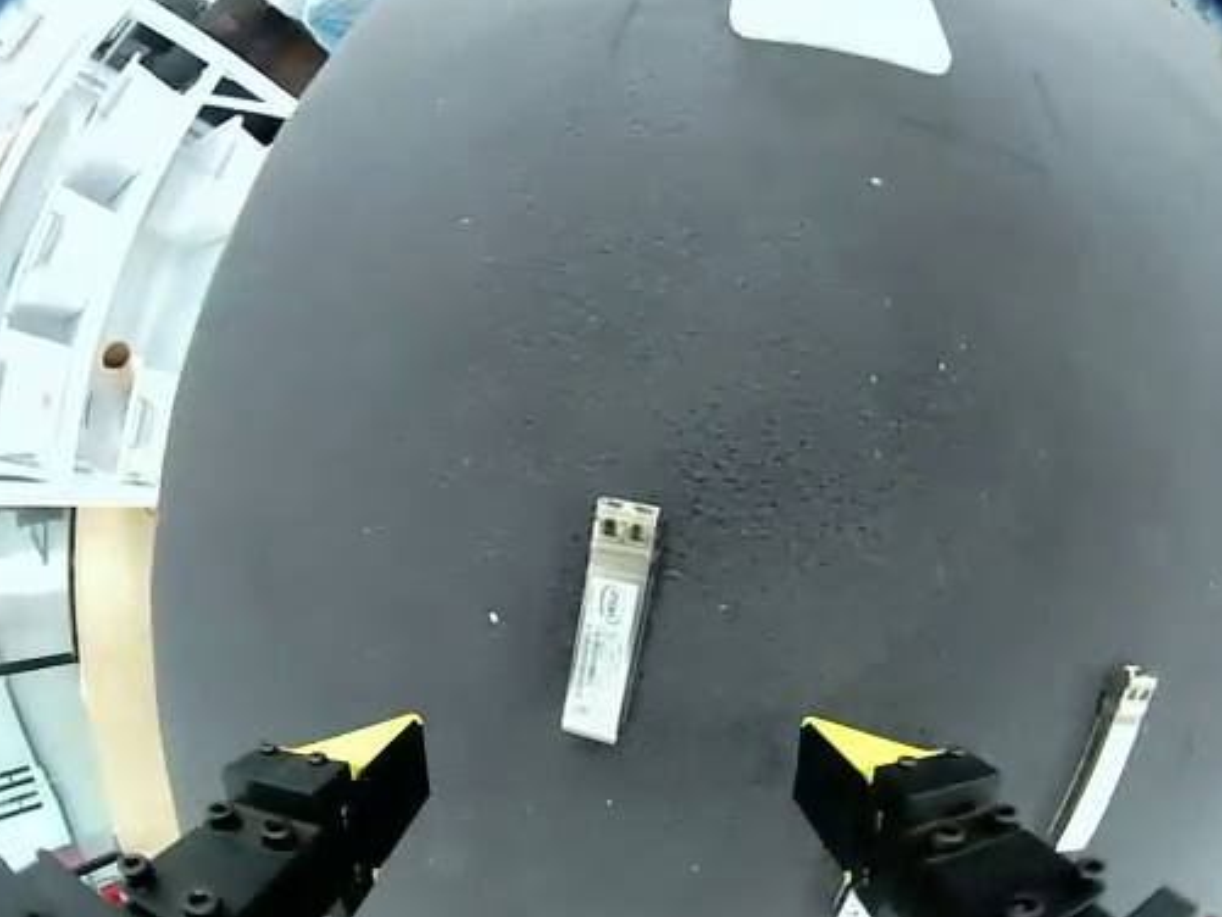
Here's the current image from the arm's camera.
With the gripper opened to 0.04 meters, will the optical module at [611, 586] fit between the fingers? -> Yes
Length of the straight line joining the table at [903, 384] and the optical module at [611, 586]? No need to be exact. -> 0.09 meters
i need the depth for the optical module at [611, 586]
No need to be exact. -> 0.12 meters
